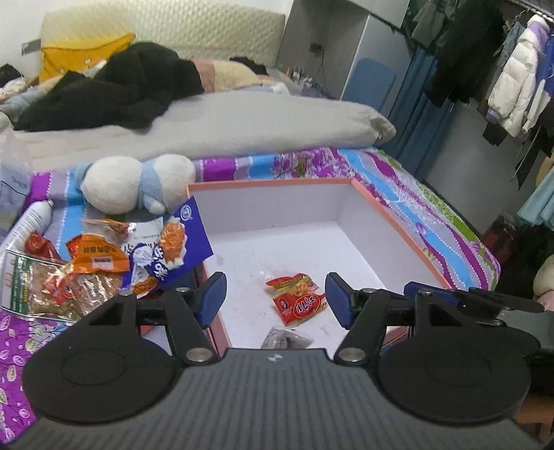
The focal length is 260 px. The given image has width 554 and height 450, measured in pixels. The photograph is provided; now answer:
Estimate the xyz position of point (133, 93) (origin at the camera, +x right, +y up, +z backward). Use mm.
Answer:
(-437, 378, -635)

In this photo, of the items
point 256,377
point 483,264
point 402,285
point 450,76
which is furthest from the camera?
point 450,76

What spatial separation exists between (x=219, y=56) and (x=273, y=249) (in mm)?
1667

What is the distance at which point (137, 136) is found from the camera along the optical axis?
58.9 centimetres

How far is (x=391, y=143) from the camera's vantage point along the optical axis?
2.309m

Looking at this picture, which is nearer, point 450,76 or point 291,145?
point 291,145

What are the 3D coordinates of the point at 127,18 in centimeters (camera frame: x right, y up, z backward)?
(-95.5, 127.1, -107.4)

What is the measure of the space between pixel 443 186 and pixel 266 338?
2.387 meters

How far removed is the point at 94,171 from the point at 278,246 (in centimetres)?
37.3

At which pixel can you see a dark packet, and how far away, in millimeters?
(285, 339), 300 millimeters

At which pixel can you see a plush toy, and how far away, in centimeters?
(138, 183), 40.9 centimeters

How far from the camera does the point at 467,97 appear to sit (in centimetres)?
111.3

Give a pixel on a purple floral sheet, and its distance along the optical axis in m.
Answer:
(398, 179), 0.857 m

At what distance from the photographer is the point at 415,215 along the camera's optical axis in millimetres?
692

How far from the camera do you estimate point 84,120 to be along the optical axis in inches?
20.83

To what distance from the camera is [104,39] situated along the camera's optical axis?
104.2 cm

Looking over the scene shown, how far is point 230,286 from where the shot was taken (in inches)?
15.51

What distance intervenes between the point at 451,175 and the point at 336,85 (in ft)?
4.286

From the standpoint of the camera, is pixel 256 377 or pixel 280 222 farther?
pixel 280 222

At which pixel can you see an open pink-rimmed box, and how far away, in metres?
(380,208), 0.456 metres

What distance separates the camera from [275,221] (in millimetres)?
507
